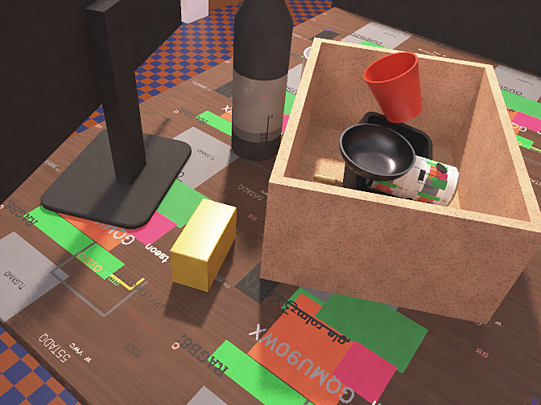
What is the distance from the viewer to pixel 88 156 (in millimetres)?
793

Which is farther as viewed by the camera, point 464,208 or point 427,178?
point 464,208

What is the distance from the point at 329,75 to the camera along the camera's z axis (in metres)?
0.848

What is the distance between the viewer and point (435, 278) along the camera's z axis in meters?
0.580

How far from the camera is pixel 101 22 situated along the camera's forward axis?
1.891 feet

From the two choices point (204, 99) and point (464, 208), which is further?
point (204, 99)

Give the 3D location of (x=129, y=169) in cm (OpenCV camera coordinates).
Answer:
(-21.5, -5.0, 72.9)

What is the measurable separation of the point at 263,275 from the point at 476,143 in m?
0.403

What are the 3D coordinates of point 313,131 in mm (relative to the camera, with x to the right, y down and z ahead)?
(82, -135, 909)

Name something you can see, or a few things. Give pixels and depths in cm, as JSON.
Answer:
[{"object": "cup", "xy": [398, 90], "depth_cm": 68.0}, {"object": "block", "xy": [204, 245], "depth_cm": 59.8}, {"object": "monitor", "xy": [39, 93], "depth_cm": 52.5}, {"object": "bowl", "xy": [376, 152], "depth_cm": 68.5}]

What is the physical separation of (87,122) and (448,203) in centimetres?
203.9

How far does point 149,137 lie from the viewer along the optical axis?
0.845 meters

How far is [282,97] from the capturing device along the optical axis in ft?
2.538

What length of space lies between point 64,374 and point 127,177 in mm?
311

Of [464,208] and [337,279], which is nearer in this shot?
[337,279]

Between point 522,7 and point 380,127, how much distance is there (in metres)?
0.701

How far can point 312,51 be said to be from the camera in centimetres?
78.3

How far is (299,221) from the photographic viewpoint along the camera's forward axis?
561 millimetres
